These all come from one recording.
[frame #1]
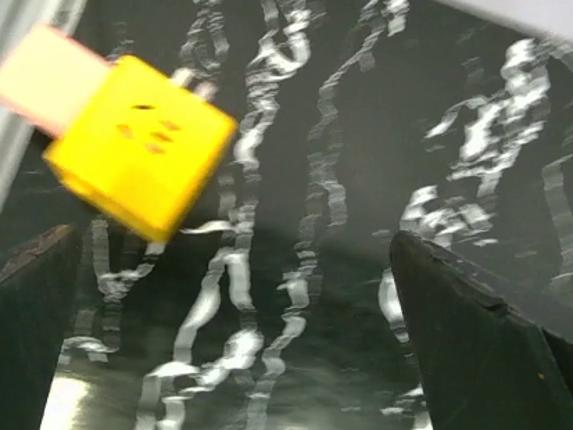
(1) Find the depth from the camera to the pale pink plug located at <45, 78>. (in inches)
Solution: 9.2 inches
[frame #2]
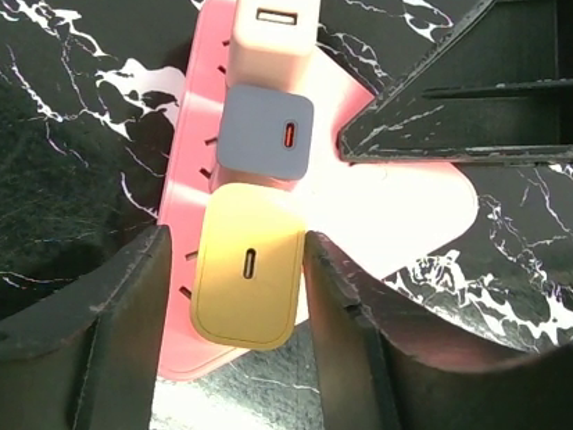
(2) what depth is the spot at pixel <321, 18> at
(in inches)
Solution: 10.7 inches
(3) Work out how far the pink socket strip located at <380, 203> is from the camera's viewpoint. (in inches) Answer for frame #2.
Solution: 7.9 inches
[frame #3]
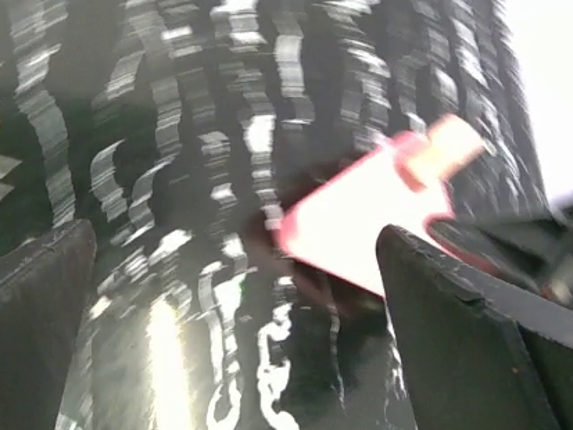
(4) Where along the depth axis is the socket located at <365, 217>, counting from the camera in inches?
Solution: 14.2 inches
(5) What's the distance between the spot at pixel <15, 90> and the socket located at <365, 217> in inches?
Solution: 8.8 inches
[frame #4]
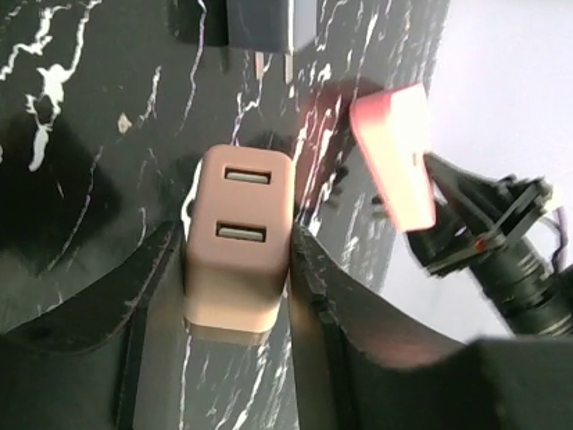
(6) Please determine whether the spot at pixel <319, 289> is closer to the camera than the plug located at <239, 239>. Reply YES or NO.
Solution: YES
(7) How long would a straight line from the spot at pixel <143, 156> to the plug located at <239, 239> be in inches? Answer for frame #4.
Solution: 2.2 inches
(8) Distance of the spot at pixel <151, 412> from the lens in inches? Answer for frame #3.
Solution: 11.3 inches
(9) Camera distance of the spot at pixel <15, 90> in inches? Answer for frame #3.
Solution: 10.4 inches
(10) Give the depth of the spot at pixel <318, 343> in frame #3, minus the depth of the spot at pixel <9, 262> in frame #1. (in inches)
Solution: 10.4 inches
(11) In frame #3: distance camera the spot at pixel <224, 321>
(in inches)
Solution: 12.8 inches
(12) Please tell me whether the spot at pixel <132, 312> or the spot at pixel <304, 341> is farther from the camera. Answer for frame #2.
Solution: the spot at pixel <304, 341>
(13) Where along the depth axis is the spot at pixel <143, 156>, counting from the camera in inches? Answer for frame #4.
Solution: 6.6 inches
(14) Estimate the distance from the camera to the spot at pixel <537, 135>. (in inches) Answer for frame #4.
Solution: 30.3 inches
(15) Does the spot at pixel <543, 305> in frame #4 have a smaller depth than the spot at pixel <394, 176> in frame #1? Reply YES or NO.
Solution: NO
